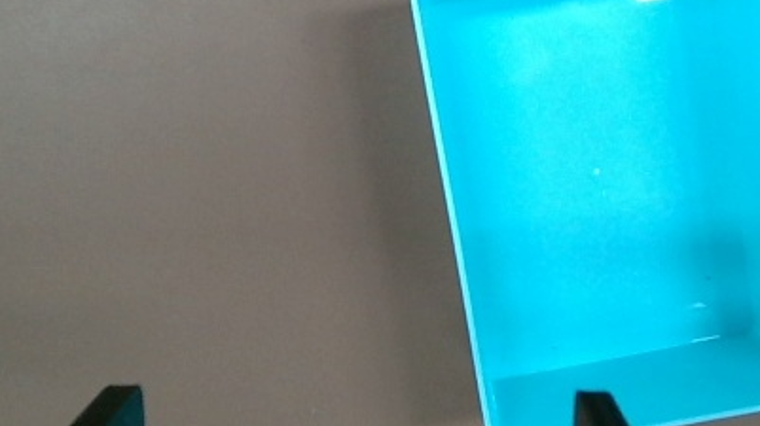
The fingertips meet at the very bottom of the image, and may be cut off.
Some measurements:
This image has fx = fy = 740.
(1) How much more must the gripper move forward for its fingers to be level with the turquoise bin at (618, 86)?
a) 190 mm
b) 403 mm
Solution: b
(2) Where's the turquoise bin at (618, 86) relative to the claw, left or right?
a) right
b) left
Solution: a
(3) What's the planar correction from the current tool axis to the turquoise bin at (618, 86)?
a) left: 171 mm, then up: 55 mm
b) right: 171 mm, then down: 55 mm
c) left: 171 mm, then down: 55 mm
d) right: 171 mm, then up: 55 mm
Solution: d
